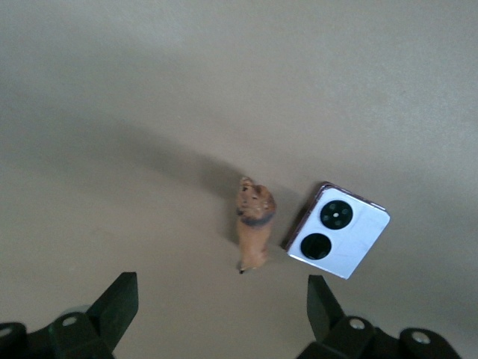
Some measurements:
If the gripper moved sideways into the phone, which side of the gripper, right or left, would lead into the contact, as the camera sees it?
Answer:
right
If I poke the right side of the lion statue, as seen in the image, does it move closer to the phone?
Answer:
no
